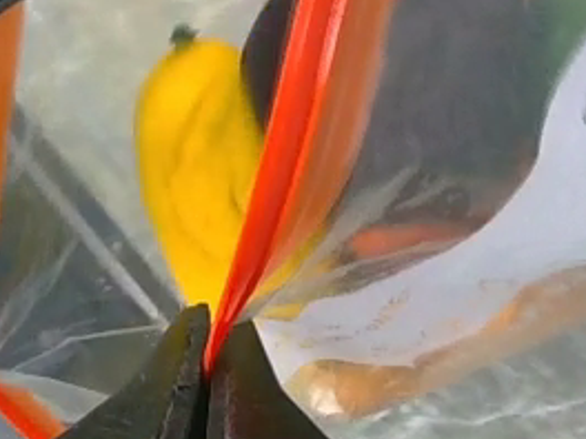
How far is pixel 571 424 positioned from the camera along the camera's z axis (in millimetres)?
359

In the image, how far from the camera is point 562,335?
1.171ft

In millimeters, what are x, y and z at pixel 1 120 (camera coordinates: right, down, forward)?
(-67, -23, 196)

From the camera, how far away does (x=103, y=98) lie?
0.477m

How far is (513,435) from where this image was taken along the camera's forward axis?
0.372 meters

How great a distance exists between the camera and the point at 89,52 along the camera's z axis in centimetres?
47.8

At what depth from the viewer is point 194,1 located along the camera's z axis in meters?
0.436

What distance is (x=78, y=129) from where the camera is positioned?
1.604 ft

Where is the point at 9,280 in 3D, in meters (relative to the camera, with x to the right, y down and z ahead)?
(-0.174, 0.037, 0.527)

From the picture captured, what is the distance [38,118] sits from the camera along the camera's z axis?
1.655 feet

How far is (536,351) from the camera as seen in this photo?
1.191 ft
